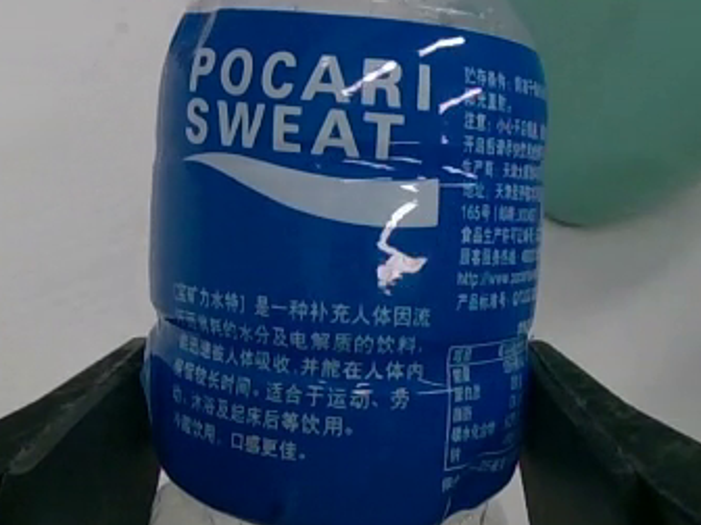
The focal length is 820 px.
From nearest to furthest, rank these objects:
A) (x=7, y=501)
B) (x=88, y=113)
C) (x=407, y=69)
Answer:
(x=7, y=501) < (x=407, y=69) < (x=88, y=113)

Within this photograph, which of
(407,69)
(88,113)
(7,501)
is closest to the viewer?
(7,501)

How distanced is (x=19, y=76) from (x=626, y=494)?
388 millimetres

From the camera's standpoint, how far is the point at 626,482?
83 millimetres

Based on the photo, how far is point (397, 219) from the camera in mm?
108

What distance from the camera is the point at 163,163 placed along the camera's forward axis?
0.405ft

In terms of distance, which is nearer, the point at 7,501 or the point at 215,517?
the point at 7,501

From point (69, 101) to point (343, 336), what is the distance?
1.118ft

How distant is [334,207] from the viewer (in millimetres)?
108

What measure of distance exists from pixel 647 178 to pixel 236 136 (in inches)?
15.06

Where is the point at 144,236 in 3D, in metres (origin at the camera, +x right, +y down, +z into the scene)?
(-0.098, -0.012, 0.395)

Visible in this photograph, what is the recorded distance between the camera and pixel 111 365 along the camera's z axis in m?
0.130

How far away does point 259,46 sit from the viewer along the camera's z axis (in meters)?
0.109

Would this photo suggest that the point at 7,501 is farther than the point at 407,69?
No

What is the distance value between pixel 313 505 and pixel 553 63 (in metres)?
0.365

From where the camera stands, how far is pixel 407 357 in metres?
0.110

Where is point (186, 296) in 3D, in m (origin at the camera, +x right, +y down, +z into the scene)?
(-0.023, 0.005, 0.118)

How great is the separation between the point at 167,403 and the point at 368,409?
3.2 cm

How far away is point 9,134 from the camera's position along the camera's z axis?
0.386m

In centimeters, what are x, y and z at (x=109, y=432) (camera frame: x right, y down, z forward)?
(-3.4, 2.4, 11.5)

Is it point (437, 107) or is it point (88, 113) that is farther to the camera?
point (88, 113)

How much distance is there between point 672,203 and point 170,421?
53.2 cm

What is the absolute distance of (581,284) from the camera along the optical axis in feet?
1.665
